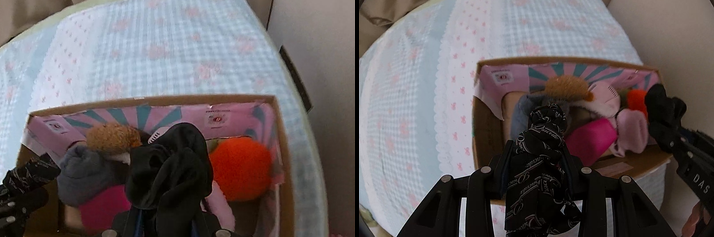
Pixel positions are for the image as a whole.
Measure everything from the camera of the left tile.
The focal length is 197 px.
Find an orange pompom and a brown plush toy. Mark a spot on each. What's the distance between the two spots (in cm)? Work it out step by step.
Orange pompom: pixel (240, 171), depth ≈ 17.6 cm
Brown plush toy: pixel (112, 137), depth ≈ 21.9 cm
Offset across the image ≈ 13.6 cm
Depth offset = 21.9 − 17.6 = 4.3 cm
Total distance = √(offset across the image² + depth offset²) = √(13.6² + 4.3²) = 14.3 cm
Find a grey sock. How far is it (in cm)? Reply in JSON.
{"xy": [80, 171], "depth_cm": 20.5}
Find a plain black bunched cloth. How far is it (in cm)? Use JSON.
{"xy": [170, 178], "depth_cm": 9.9}
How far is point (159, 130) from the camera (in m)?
0.226
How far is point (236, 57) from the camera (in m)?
0.289
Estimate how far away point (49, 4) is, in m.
0.501
